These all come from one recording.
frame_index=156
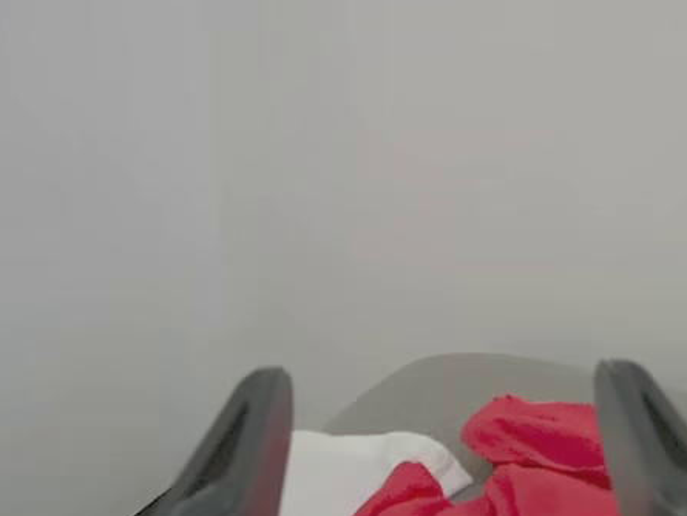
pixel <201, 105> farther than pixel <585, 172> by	183 mm.
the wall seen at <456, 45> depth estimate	613 mm.
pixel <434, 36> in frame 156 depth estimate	619 mm.
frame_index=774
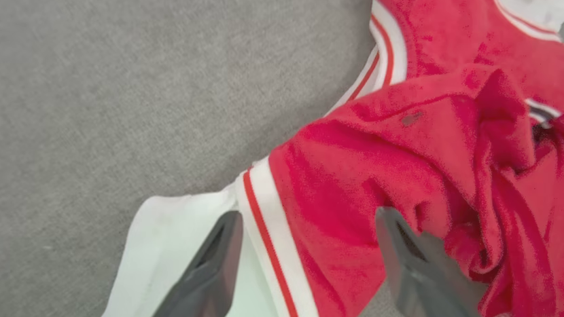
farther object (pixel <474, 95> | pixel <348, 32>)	Pixel <348, 32>.
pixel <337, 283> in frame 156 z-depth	766 mm.
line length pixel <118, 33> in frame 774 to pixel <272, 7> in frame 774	93 mm.
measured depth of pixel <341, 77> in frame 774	207 mm.
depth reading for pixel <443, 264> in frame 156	694 mm.
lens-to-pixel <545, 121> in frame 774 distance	171 mm.
